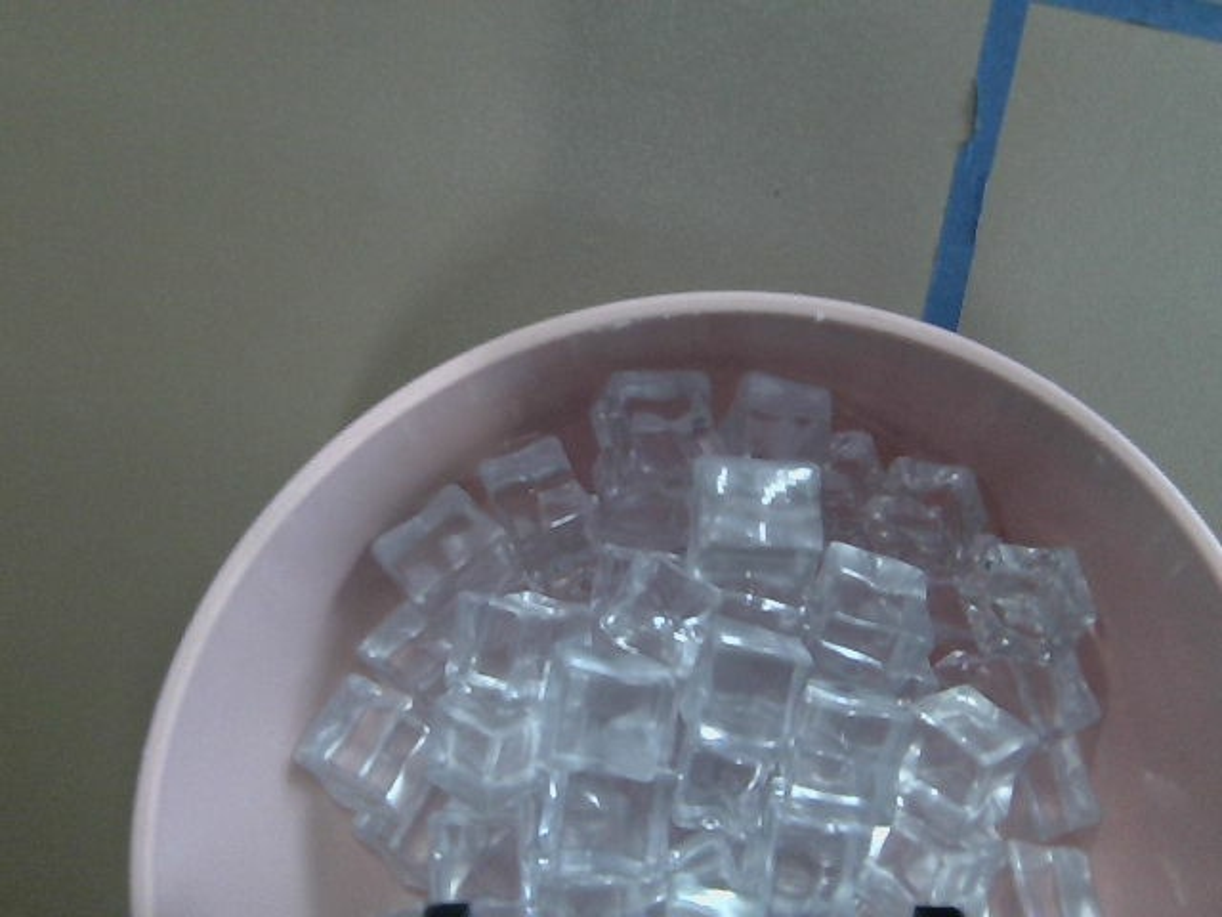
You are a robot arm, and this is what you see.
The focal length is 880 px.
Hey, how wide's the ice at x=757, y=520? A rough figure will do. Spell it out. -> Three centimetres
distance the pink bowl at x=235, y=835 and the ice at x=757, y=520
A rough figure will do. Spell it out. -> Twelve centimetres
